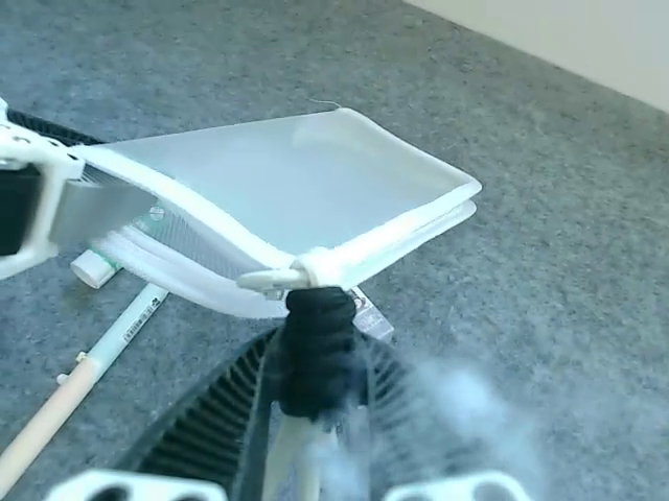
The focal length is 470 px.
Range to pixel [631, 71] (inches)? 16.8 inches
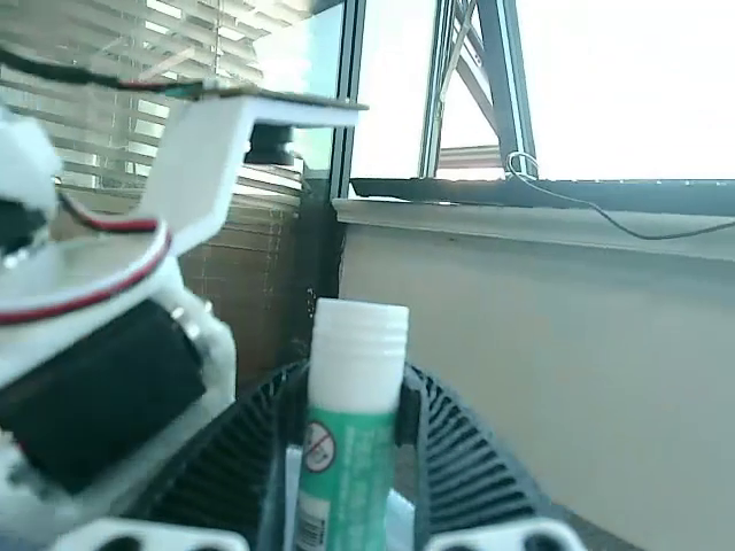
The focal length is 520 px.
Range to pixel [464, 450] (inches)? 3.8 inches
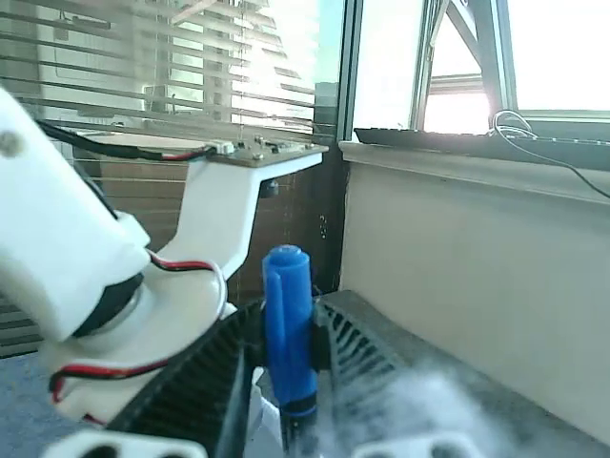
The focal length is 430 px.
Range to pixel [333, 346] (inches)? 4.1 inches
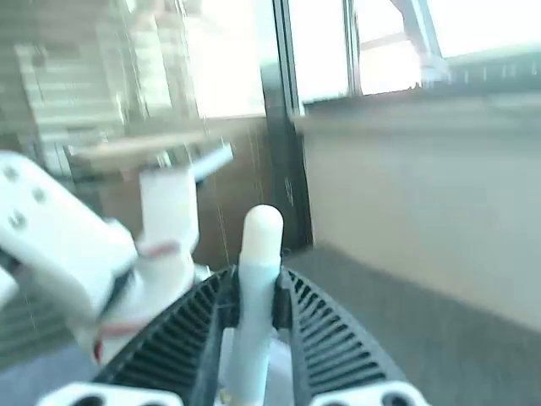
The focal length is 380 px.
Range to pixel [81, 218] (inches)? 5.5 inches
